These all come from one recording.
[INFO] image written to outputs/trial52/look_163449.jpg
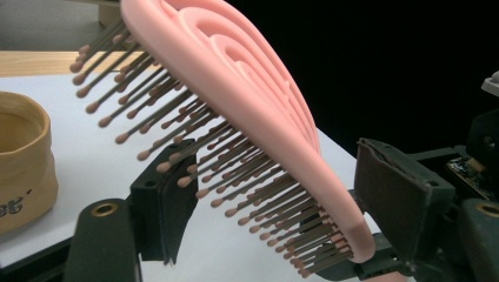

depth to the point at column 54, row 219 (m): 0.198
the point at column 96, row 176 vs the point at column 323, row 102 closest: point at column 96, row 176
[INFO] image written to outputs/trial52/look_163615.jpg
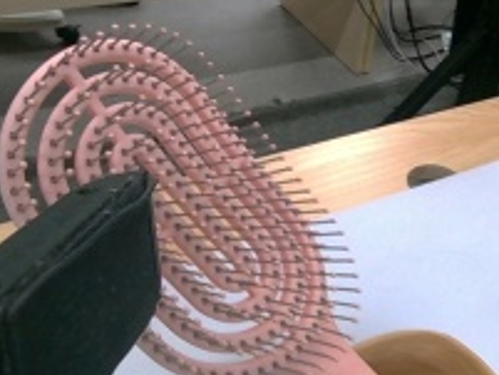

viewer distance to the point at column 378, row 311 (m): 0.310
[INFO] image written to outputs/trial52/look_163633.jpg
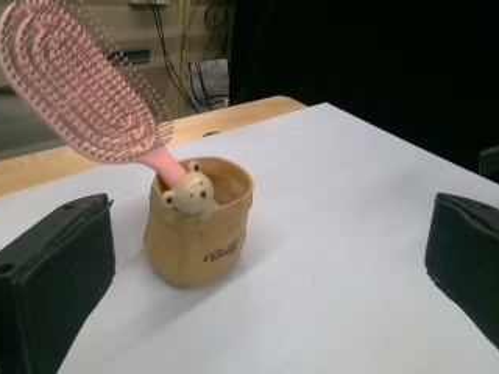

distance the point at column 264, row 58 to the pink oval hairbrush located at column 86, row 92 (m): 1.379
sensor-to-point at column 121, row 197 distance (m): 0.342
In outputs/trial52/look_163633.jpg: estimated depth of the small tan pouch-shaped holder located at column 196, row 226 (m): 0.232
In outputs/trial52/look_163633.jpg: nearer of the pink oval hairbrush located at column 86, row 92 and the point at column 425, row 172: pink oval hairbrush located at column 86, row 92
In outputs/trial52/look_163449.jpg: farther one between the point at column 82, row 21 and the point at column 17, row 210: point at column 82, row 21
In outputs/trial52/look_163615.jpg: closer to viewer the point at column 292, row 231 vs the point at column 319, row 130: point at column 292, row 231
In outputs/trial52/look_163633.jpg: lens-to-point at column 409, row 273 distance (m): 0.323
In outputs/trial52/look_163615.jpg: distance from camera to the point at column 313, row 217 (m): 0.369
